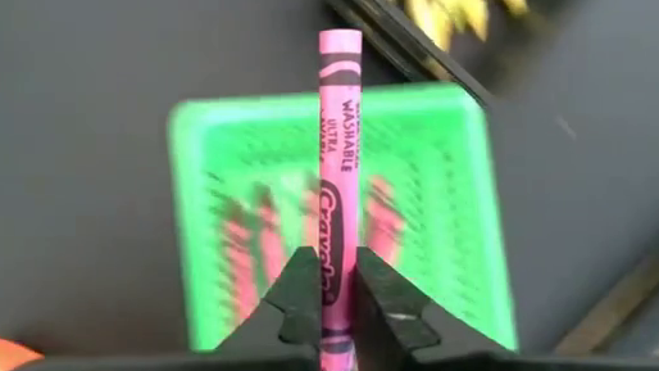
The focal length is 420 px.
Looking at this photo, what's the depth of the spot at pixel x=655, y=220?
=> 9.8 in
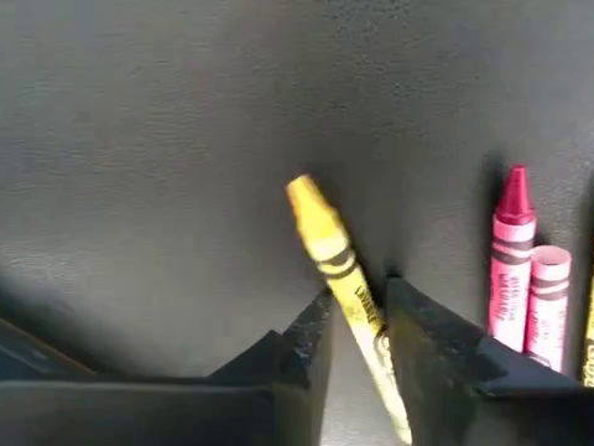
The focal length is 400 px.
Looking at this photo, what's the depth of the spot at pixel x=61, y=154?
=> 3.6 in
